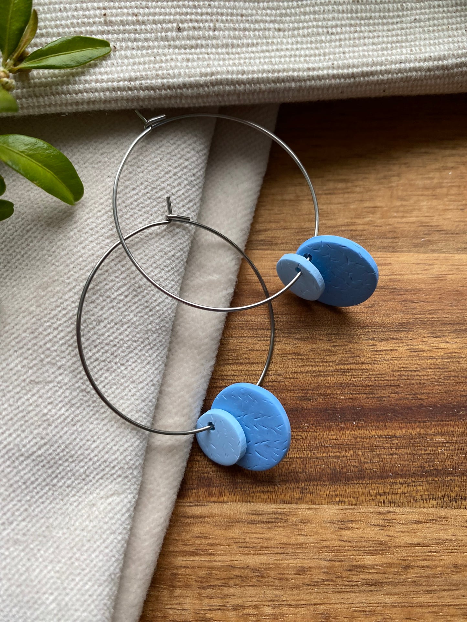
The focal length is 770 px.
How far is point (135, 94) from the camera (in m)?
0.155
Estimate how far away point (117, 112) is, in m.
0.159
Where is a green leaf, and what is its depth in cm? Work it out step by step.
Pixel: (67, 53)
Endpoints: (14, 68), (109, 44)
Size in pixels = sqrt((109 - 14)^2 + (68 - 44)^2) = 98 px
True size: about 1.9 cm
Depth = focal length * true size / size in pixels = 770 * 1.9 / 98 = 14.9 cm
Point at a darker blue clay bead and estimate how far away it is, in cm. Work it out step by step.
Pixel: (342, 269)
Endpoints: (313, 238), (367, 298)
Size in pixels = sqrt((367 - 313)^2 + (298 - 238)^2) = 81 px
True size: about 1.6 cm
Depth = focal length * true size / size in pixels = 770 * 1.6 / 81 = 15.2 cm
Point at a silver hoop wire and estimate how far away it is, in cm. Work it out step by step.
Pixel: (79, 318)
Endpoints: (100, 397), (233, 242)
Size in pixels = sqrt((233 - 100)^2 + (397 - 242)^2) = 204 px
True size: about 3.9 cm
Depth = focal length * true size / size in pixels = 770 * 3.9 / 204 = 14.7 cm
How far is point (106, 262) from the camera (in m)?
0.153
